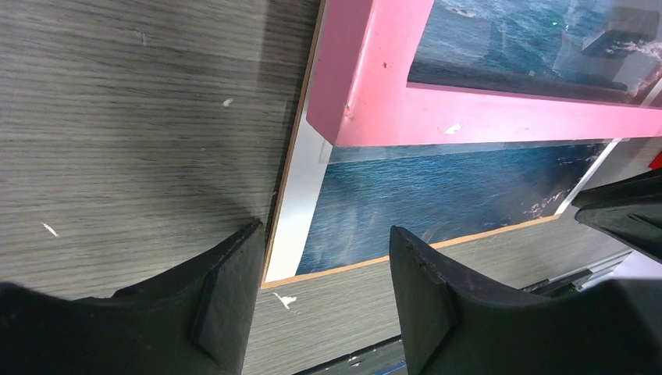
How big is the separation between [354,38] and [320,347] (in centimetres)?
23.4

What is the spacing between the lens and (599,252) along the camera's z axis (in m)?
0.554

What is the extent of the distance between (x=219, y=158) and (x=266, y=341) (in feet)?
0.470

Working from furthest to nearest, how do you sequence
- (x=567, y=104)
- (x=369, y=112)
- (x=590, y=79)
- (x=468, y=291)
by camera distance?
(x=590, y=79), (x=567, y=104), (x=369, y=112), (x=468, y=291)

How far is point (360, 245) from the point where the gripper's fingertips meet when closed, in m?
0.050

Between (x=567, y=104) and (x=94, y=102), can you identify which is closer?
(x=94, y=102)

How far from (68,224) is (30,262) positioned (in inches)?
0.74

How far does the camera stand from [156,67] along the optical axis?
0.094 metres

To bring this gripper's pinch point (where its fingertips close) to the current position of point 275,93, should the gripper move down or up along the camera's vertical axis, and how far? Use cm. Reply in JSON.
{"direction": "up", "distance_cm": 5.1}

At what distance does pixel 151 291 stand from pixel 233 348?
0.136 feet

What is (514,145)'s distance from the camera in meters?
0.206

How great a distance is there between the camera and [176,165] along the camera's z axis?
0.114 m

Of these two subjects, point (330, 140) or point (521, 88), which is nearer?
point (330, 140)

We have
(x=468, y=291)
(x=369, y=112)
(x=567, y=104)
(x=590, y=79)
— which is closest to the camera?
(x=468, y=291)

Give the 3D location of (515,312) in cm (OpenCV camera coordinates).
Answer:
(2.6, 1.7, 4.7)

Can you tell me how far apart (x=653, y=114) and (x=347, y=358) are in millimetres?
294

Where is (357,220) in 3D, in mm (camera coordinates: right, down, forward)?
(14, 16, 178)

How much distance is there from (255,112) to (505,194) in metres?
0.198

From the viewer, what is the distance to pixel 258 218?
0.482 feet

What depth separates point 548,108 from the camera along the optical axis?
0.491 feet

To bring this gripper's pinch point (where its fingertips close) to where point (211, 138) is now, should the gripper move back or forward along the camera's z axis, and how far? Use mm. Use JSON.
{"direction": "back", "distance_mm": 35}

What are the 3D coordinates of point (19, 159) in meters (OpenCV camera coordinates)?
(-0.086, -0.008, 0.092)

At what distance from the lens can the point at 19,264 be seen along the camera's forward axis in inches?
4.30

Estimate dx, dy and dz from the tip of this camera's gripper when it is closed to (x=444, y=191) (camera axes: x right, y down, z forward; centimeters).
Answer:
(7.0, -1.7, 5.1)

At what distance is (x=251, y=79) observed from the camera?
0.358ft

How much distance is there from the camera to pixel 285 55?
4.30 inches

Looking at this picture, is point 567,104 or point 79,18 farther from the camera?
point 567,104
